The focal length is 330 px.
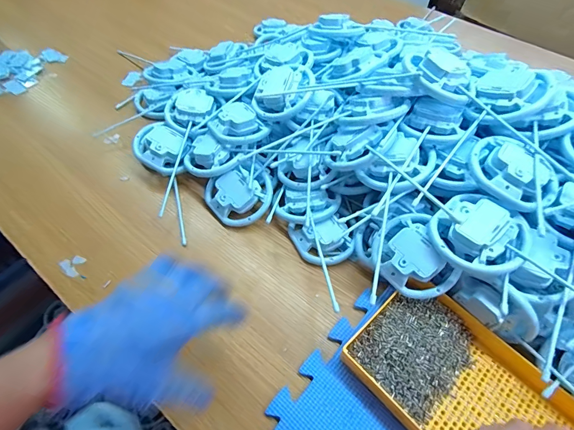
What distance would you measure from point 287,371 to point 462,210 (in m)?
0.277

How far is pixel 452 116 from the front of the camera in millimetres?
431

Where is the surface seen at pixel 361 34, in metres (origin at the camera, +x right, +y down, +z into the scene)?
(0.138, -0.333, 0.605)

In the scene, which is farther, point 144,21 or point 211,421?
point 144,21

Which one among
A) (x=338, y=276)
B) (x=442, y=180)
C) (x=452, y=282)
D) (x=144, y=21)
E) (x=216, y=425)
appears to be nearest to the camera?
(x=216, y=425)

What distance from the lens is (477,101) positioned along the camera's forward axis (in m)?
0.430

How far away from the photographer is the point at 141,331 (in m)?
0.247

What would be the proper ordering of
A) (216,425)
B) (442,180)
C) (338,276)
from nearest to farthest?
1. (216,425)
2. (442,180)
3. (338,276)

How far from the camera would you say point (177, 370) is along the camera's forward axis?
0.851 feet

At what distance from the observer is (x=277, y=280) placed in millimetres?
456

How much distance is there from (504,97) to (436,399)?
37.4cm

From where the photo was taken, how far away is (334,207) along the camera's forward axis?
0.484m

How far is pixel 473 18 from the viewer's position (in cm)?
137.1

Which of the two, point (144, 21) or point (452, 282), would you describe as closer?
point (452, 282)

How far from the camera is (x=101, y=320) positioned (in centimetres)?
24.5

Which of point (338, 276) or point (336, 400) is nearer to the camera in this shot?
point (336, 400)

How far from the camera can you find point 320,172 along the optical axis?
0.485 m

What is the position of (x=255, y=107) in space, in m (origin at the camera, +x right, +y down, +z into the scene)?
(-0.049, -0.171, 0.520)

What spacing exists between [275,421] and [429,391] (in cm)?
17.1

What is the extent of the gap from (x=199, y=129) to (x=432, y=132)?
346mm

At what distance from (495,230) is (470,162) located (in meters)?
0.091

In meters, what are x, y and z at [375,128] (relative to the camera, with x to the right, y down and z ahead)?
(0.120, -0.116, 0.441)

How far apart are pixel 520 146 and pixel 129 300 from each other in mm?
456
